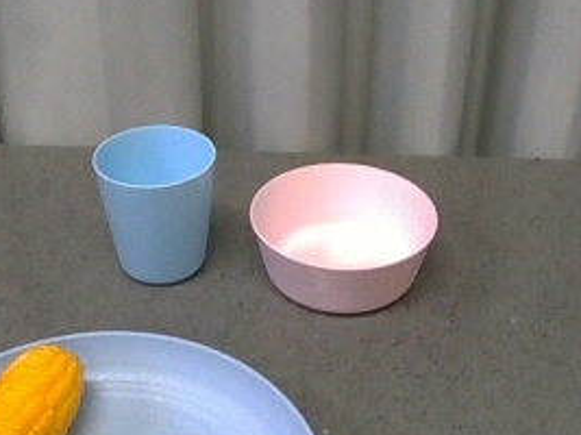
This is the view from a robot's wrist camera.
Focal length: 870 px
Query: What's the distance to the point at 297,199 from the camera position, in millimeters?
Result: 608
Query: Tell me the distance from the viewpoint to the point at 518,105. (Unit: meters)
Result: 0.717
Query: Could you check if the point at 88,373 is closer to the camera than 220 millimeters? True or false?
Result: false
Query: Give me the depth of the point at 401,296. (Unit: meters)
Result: 0.560
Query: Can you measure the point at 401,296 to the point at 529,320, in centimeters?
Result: 7.9
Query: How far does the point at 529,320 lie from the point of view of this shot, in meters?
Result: 0.543
